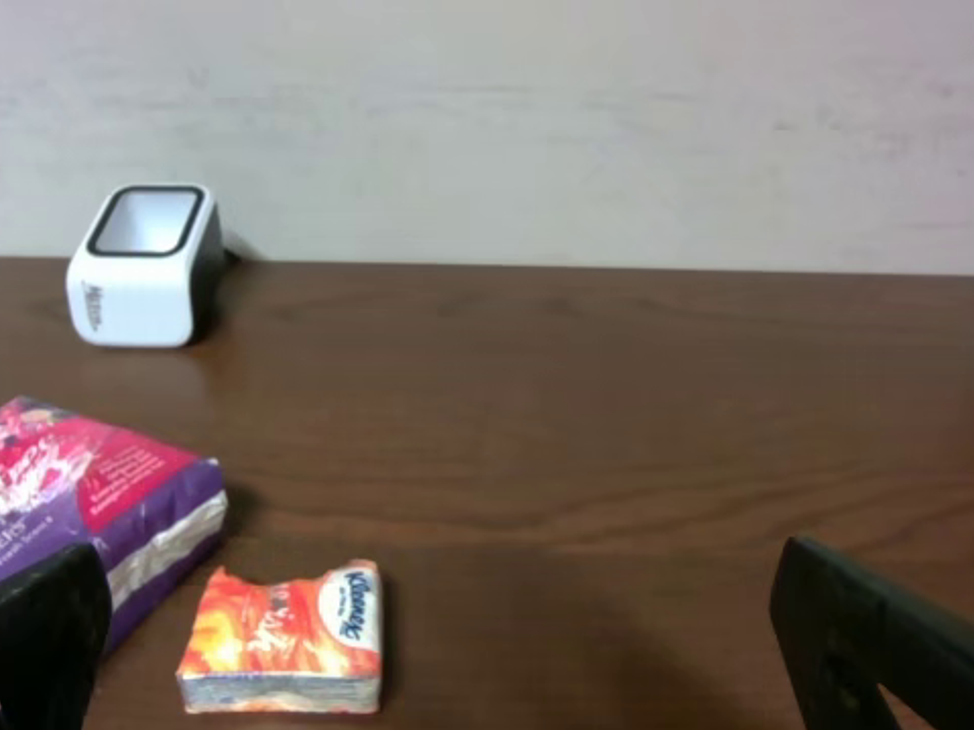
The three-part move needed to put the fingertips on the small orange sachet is 0.053 meters left, 0.119 meters down and 0.096 meters forward.
